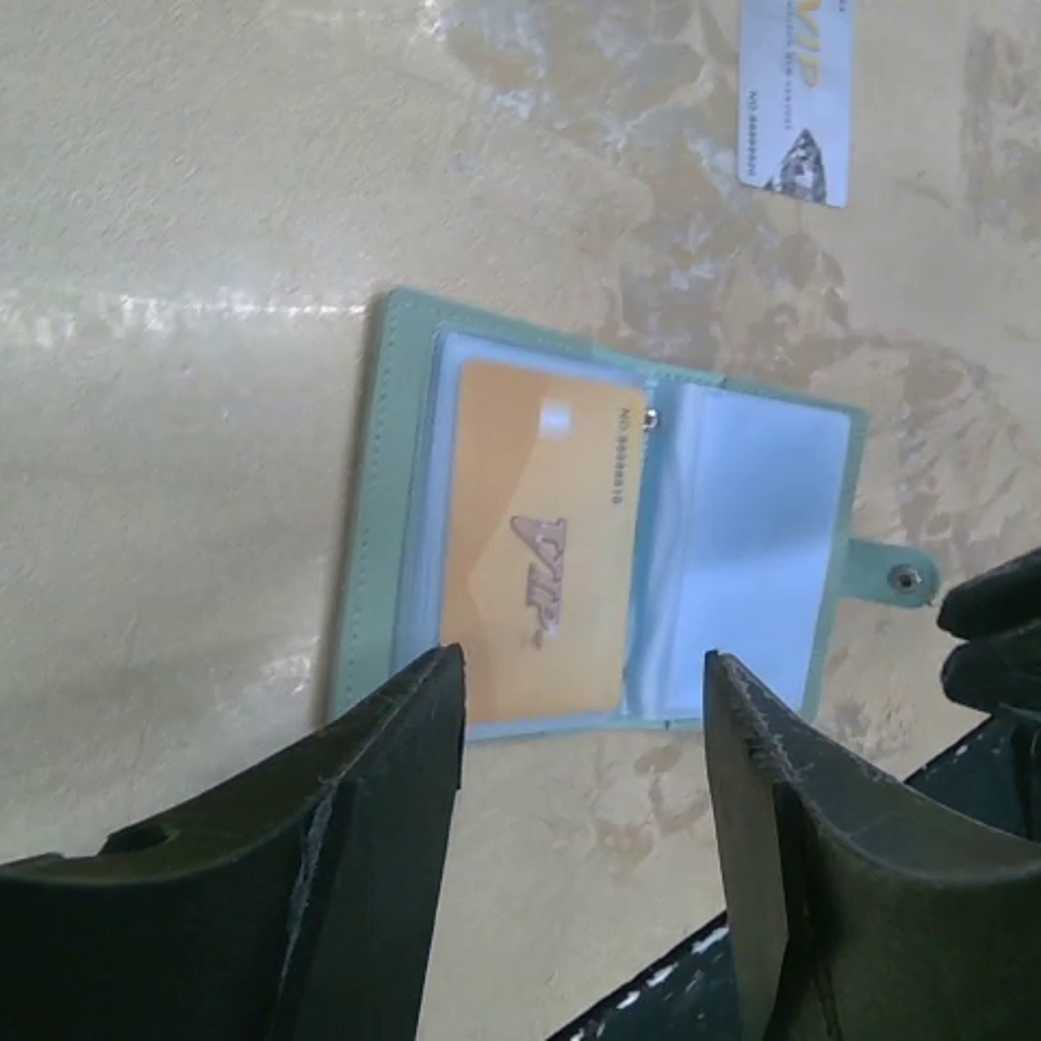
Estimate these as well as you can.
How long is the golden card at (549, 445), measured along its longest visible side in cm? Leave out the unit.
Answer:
8.5
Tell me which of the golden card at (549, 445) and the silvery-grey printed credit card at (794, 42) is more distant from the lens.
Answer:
silvery-grey printed credit card
